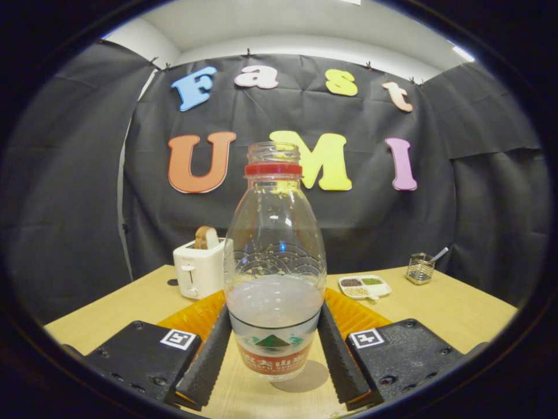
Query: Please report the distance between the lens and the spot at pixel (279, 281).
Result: 8.9 centimeters
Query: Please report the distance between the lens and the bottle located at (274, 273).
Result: 8.9 centimeters
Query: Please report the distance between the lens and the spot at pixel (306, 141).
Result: 73.4 centimeters
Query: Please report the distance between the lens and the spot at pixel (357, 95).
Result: 75.8 centimeters
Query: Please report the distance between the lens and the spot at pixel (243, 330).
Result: 9.1 centimeters
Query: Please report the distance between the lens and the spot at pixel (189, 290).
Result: 40.8 centimeters
